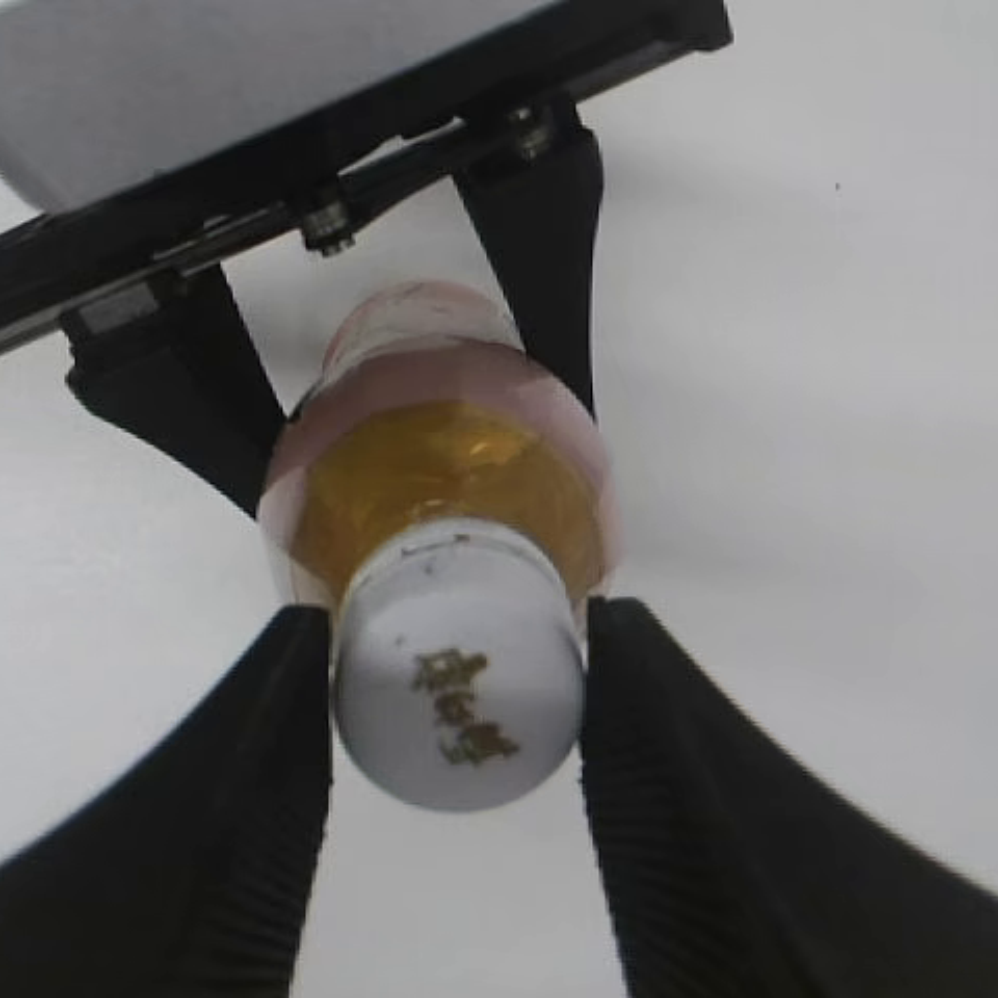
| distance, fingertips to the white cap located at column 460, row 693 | 0.9 cm. |
